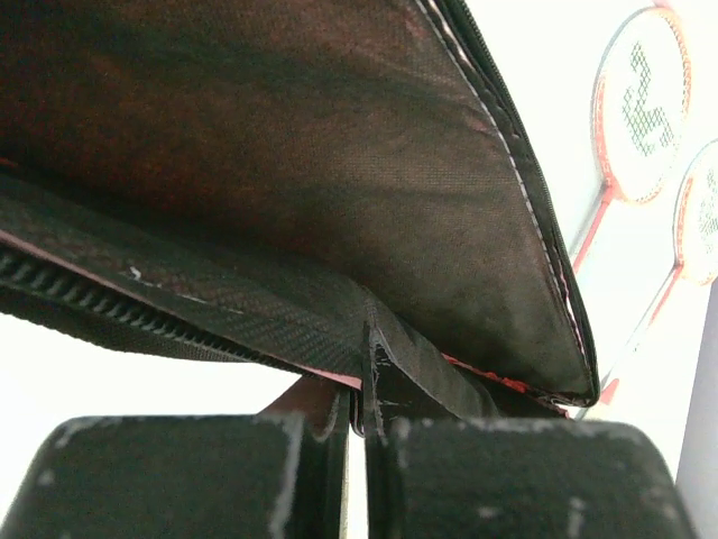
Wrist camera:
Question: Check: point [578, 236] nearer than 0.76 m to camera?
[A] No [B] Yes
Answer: B

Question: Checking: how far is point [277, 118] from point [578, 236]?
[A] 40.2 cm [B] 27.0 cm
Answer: A

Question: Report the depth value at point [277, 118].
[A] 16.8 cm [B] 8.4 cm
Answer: A

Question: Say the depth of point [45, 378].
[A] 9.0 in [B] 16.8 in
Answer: A

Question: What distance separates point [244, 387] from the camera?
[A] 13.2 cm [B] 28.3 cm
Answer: B

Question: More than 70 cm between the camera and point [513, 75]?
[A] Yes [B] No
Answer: B

